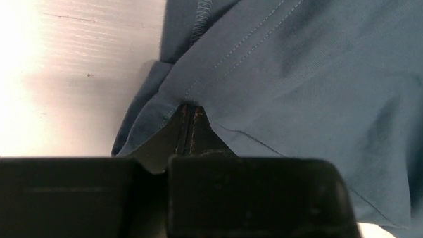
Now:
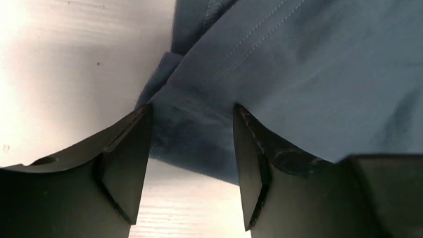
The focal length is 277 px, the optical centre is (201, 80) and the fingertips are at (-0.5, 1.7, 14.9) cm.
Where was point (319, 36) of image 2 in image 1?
[302, 49]
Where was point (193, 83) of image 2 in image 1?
[182, 93]
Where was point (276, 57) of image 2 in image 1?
[261, 69]
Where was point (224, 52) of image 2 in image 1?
[211, 63]
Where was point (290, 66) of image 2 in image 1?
[274, 78]
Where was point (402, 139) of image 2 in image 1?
[384, 145]
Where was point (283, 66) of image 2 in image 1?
[268, 78]
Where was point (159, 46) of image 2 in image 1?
[148, 57]
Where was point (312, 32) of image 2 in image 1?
[294, 47]
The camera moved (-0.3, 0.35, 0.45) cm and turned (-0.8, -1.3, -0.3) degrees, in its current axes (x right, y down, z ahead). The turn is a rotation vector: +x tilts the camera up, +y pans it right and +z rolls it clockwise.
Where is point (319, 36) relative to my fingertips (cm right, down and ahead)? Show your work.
Match in image 1: (302, 49)
Lens distortion: small
Without the rotation = (302, 49) rotated by (0.8, 1.3, 0.3) degrees = (310, 45)
Parallax in x = 310 - 319 = -9 px, too small to triangulate
Depth by eye ≈ 13.1 cm
Right of the camera = (x - centre x) * depth / focal length = (319 - 201) * 13.1 / 277 = 5.6 cm
Down from the camera = (y - centre y) * depth / focal length = (36 - 80) * 13.1 / 277 = -2.1 cm
From the fingertips = (right, down, depth) - fingertips = (5.6, -2.1, 13.1) - (-0.5, 1.7, 14.9) = (6.1, -3.8, -1.8) cm
If I closed now, would that point be between the fingertips? no
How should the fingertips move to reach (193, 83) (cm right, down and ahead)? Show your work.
Match in image 1: (182, 93)
Lens distortion: small
Without the rotation = (182, 93) rotated by (0.8, 1.3, 0.3) degrees = (188, 89)
Parallax in y = 89 - 83 = 6 px, too small to triangulate
Depth by eye ≈ 13.9 cm
Right of the camera = (x - centre x) * depth / focal length = (193 - 201) * 13.9 / 277 = -0.4 cm
Down from the camera = (y - centre y) * depth / focal length = (83 - 80) * 13.9 / 277 = 0.2 cm
From the fingertips = (right, down, depth) - fingertips = (-0.4, 0.2, 13.9) - (-0.5, 1.7, 14.9) = (0.1, -1.5, -1.0) cm
If I closed now, would that point be between the fingertips? maybe
